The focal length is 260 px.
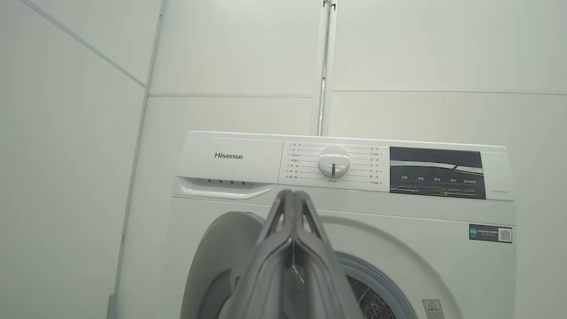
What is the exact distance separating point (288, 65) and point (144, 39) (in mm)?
599

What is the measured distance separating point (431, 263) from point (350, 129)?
2.147 feet

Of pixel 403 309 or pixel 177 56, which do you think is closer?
pixel 403 309

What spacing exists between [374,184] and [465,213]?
0.142 m

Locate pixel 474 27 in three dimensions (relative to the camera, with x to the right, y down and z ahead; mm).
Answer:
(688, -480, 907)

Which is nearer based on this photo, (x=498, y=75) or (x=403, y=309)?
(x=403, y=309)

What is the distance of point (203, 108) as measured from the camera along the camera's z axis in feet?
3.556

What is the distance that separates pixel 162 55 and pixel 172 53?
1.93 inches

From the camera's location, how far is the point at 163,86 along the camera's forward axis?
1.132 metres

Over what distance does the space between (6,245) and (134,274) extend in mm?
483

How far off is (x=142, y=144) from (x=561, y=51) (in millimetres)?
1629

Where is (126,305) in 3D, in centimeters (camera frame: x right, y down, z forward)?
(-66.1, 61.6, 108.5)

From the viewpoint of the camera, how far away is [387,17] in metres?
0.972

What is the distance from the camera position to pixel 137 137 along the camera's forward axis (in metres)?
1.133

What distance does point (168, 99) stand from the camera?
1123 millimetres

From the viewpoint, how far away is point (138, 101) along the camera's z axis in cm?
110.9

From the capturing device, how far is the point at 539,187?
823 mm

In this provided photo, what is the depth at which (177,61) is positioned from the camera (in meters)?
1.130

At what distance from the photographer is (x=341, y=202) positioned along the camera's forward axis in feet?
1.326

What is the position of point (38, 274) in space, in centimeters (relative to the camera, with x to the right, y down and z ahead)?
(-76.1, 35.5, 79.6)

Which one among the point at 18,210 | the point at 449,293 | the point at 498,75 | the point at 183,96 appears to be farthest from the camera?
the point at 183,96

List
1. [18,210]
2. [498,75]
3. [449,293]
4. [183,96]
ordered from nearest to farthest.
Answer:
[449,293] < [18,210] < [498,75] < [183,96]
